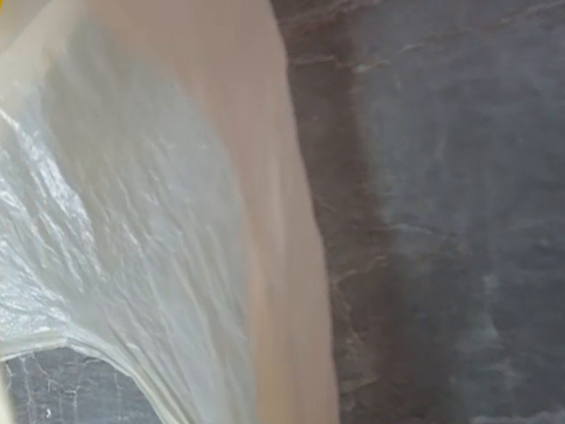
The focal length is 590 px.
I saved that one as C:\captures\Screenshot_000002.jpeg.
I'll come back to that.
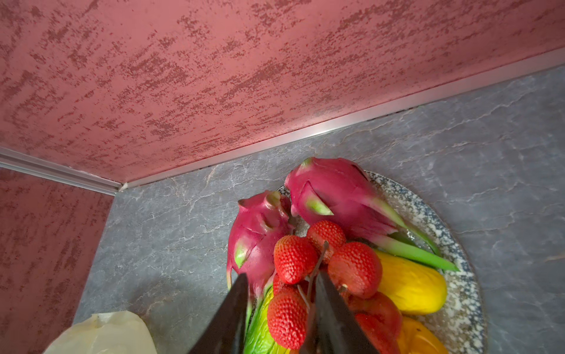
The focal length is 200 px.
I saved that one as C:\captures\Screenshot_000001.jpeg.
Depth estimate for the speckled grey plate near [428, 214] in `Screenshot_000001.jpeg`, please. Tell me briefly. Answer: 21.7 cm from the camera.
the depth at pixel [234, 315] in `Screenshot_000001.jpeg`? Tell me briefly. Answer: 7.2 cm.
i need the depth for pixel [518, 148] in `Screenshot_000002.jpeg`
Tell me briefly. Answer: Maybe 15.9 cm.
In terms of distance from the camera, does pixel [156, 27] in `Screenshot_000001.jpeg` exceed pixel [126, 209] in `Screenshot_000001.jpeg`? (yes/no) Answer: no
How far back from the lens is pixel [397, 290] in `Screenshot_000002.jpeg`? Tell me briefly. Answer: Roughly 15.8 cm.
